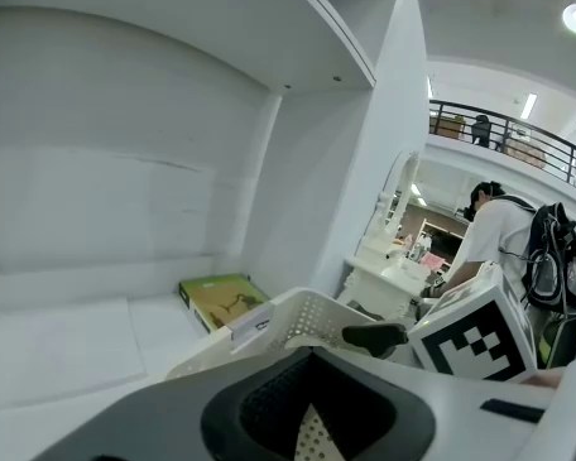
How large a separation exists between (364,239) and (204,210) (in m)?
0.98

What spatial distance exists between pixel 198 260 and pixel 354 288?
2.998 feet

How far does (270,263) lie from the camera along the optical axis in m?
0.44

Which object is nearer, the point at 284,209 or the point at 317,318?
the point at 317,318

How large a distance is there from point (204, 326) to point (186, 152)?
341mm

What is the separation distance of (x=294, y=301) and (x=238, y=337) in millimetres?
112

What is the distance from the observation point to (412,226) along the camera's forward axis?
458.7cm

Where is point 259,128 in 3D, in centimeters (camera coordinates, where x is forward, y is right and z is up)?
(44.9, -7.2, 25.2)

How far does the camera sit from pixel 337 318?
0.27m

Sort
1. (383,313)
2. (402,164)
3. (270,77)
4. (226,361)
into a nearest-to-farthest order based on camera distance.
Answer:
(226,361) → (270,77) → (383,313) → (402,164)

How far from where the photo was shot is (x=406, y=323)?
17.9 cm

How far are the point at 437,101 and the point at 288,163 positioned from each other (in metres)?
4.68

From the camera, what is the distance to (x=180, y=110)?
320 millimetres

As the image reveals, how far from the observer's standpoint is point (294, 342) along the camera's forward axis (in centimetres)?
22.7

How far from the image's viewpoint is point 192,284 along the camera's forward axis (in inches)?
15.93

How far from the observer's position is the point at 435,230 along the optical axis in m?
4.20

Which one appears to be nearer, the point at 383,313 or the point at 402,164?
the point at 383,313

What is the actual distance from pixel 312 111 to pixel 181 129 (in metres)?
0.26

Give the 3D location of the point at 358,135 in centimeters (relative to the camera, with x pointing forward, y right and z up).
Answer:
(30.2, 11.7, 16.6)

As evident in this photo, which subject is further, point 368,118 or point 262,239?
point 262,239

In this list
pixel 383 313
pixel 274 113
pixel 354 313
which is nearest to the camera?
pixel 354 313

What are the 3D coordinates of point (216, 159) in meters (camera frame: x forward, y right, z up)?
(0.408, -0.158, 0.158)

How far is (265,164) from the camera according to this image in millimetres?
466
